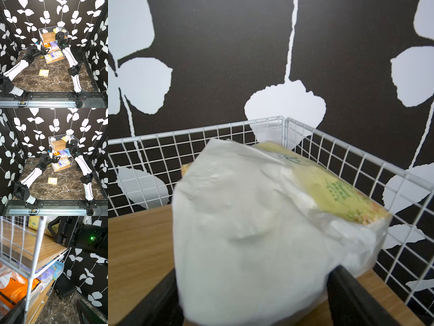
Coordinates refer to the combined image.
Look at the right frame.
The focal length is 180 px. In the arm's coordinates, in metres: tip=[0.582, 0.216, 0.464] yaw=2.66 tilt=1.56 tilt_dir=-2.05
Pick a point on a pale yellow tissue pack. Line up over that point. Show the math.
Pale yellow tissue pack: at (251, 225)
Going straight down, the gripper lands at: (257, 271)
Offset right in the picture ≈ -0.001 m
Offset up in the picture ≈ 0.000 m
Picture right, in the arm's axes = (cos(yaw), sin(yaw)) = (cos(2.66), sin(2.66)) = (-0.886, 0.463)
Picture up, in the arm's axes = (-sin(yaw), cos(yaw)) = (-0.463, -0.886)
Move = offset right × picture right + offset up × picture up = -0.001 × (-0.886, 0.463) + 0.000 × (-0.463, -0.886) = (0.001, 0.000) m
New position = tip + move = (0.582, 0.216) + (0.001, 0.000) = (0.583, 0.216) m
Length of the move = √(0.001² + 0.000²) = 0.001 m
Lined up to begin with (within 0.02 m)? 0.001 < 0.02, so yes
